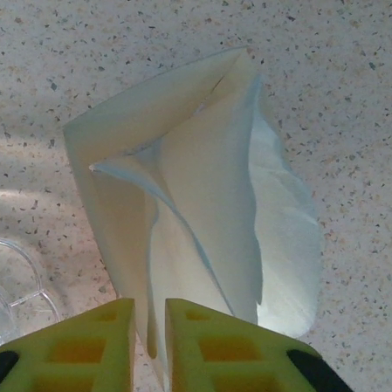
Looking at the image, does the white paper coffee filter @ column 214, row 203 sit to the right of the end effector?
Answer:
Yes
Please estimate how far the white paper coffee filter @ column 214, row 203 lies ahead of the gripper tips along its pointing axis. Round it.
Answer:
Estimated 0.10 m.
